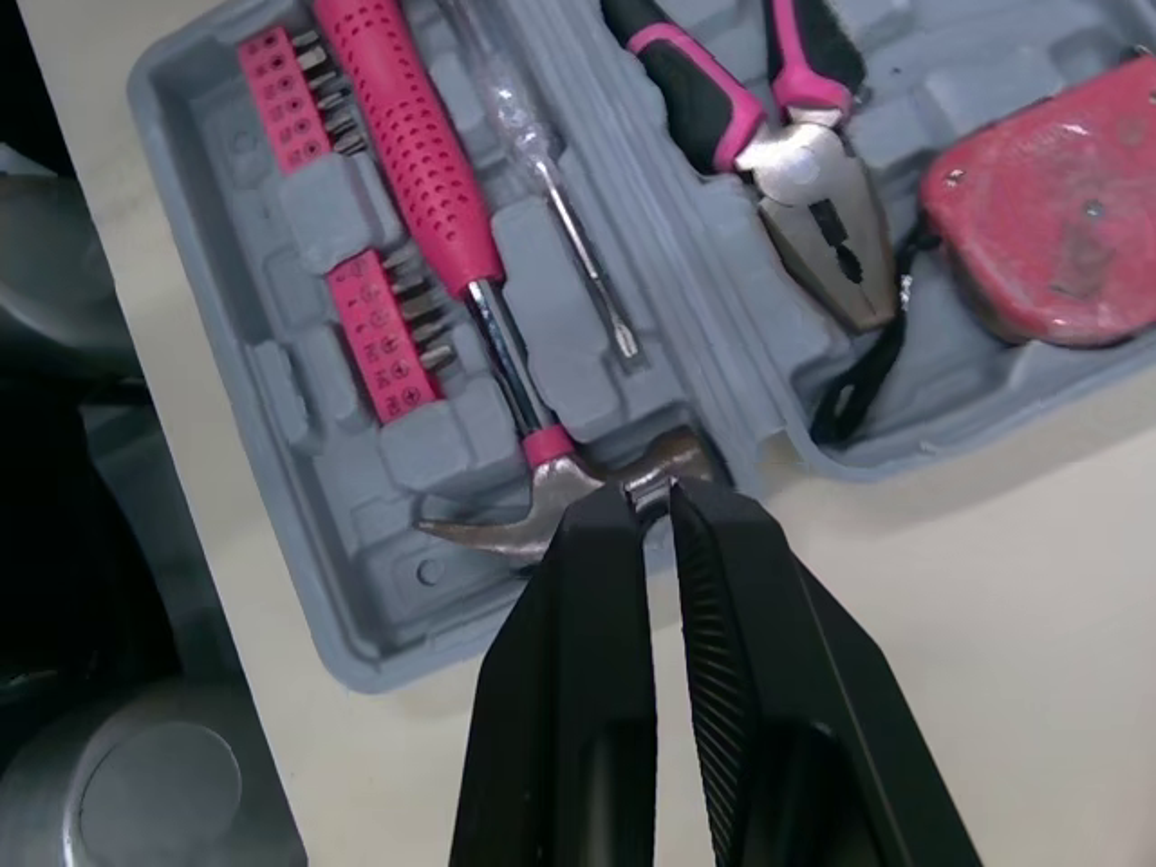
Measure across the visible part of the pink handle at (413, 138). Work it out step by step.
Actual size ≈ 2.2 cm
Edges: (378, 154), (451, 123)
Size in the image = √((451 − 378)² + (154 − 123)²) = 79 px
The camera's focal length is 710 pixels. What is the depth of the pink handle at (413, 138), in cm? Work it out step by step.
Depth = focal length × actual size / size in the image = 710 × 2.2 / 79 = 19.8 cm
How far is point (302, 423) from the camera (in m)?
0.19
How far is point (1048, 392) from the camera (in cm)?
15.9
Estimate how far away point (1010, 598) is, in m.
0.17
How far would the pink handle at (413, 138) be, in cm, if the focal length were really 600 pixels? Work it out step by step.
Depth = focal length × actual size / size in the image = 600 × 2.2 / 79 = 16.7 cm
